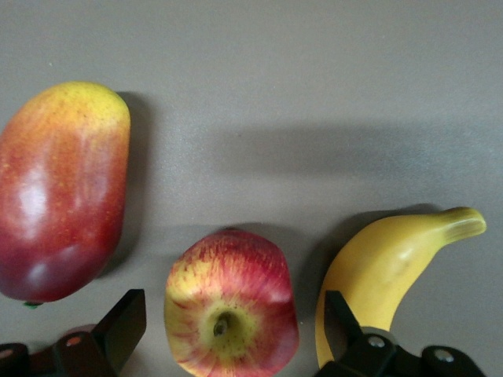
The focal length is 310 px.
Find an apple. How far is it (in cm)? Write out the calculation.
Pixel: (232, 307)
Opposite edges: (164, 303), (293, 303)
Size in pixels = 293 - 164 = 129 px
Real size ≈ 5.8 cm
Distance = focal length × real size / size in pixels = 310 × 5.8 / 129 = 13.9 cm
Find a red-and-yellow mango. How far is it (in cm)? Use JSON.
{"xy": [62, 189], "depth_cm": 14.0}
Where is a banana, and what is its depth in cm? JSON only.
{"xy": [393, 271], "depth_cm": 15.9}
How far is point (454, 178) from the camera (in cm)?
18.5
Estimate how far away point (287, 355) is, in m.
0.14
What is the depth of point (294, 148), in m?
0.19
